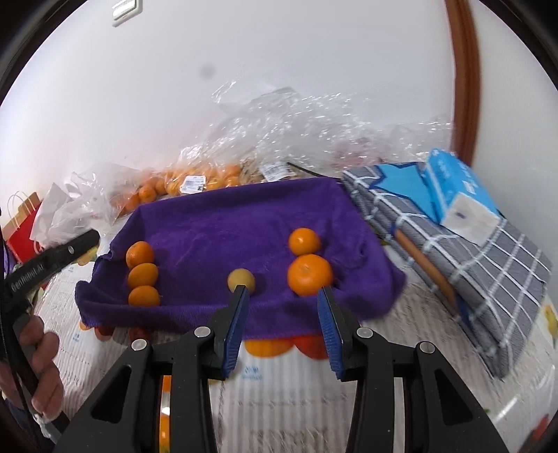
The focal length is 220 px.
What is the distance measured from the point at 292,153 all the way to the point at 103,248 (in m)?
0.388

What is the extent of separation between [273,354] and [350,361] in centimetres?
11.7

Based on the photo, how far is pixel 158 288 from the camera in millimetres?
213

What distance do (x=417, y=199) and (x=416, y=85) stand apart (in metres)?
0.335

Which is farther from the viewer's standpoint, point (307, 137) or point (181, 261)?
point (307, 137)

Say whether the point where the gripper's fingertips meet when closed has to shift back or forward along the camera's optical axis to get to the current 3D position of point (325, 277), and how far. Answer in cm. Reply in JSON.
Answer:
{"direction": "forward", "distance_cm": 5.1}

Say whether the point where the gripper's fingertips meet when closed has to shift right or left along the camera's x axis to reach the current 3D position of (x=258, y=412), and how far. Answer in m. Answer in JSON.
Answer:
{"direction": "left", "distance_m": 0.020}

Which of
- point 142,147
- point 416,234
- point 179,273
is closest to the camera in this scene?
point 416,234

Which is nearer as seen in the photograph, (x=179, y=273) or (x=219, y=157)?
(x=179, y=273)

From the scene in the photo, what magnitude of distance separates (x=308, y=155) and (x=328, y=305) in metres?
0.319

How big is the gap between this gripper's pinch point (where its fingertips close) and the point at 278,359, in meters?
0.071

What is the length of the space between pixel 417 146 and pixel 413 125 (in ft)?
0.222

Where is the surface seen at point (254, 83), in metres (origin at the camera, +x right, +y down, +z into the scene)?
(-0.058, -0.310, 0.351)

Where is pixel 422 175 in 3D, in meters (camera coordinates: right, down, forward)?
(0.242, -0.109, 0.306)

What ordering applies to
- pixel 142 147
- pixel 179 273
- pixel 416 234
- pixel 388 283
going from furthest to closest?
pixel 142 147, pixel 179 273, pixel 416 234, pixel 388 283

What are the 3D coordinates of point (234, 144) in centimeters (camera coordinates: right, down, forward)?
(-9.7, -18.4, 38.8)

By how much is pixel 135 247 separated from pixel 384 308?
286 millimetres

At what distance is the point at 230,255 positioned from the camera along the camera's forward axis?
24.7cm

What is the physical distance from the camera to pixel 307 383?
138mm

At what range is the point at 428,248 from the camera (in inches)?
6.94

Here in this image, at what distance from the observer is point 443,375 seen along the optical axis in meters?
0.046

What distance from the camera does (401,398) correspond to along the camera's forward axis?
11.3 centimetres

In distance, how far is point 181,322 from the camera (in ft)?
0.522

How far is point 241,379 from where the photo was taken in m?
0.144

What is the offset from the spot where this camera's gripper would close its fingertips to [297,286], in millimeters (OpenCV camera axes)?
(11, 6, 54)

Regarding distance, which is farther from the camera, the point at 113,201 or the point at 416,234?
the point at 113,201

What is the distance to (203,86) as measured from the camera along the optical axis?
1.125 feet
